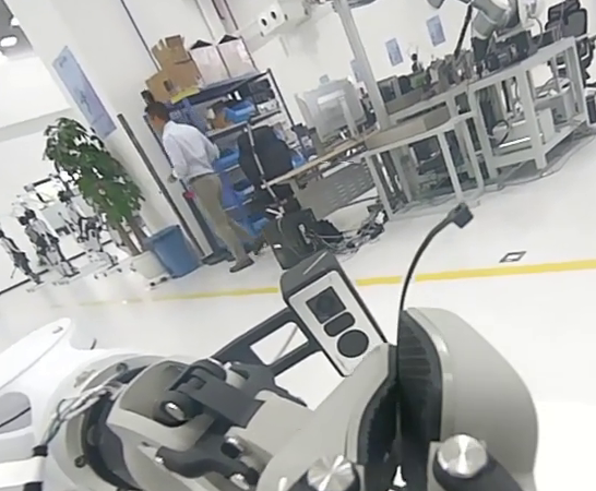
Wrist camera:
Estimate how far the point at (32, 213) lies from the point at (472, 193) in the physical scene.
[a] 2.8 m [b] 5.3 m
[b]
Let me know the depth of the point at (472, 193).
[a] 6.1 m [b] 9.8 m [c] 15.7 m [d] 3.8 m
[d]
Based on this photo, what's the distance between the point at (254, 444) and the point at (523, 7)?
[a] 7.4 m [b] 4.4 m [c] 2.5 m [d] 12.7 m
[b]
